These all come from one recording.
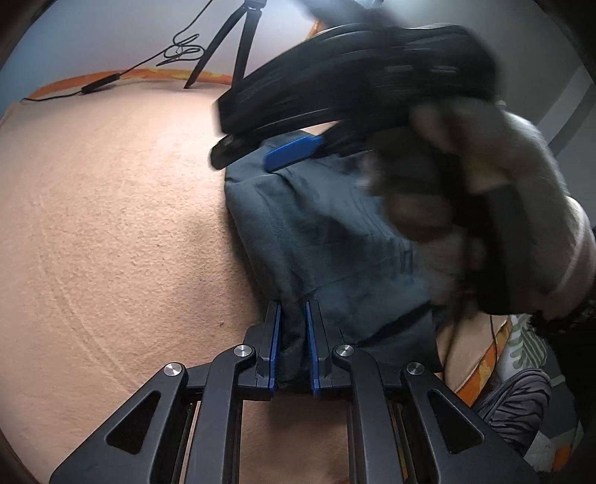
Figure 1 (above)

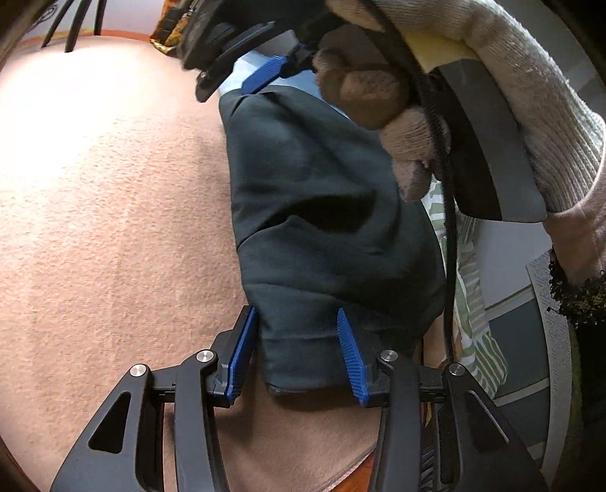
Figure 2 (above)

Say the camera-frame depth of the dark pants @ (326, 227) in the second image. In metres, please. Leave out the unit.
0.142

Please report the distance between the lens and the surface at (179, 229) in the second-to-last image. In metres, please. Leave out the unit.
0.145

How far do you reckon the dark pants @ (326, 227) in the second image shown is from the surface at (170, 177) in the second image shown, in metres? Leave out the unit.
0.102

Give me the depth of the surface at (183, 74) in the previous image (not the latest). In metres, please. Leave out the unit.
0.279

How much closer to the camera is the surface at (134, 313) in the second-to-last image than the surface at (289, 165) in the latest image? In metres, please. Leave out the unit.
0.041

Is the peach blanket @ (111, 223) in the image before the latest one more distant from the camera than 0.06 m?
Yep.

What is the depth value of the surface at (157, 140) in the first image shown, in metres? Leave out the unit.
0.181

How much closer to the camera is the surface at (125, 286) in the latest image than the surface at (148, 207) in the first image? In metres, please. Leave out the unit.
0.060

